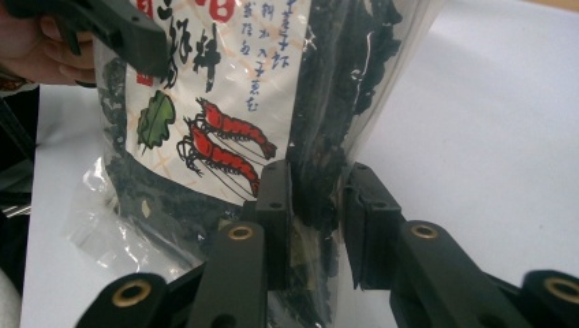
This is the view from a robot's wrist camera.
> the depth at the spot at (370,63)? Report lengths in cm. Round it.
That's 9 centimeters.
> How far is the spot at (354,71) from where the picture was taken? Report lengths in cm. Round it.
9 centimeters or so.
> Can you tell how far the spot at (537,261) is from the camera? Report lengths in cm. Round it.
About 14 centimeters.
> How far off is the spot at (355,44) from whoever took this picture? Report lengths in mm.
I'd say 86 millimeters.
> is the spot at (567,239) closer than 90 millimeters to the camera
no
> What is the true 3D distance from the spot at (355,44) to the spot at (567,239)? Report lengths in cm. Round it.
~15 centimeters
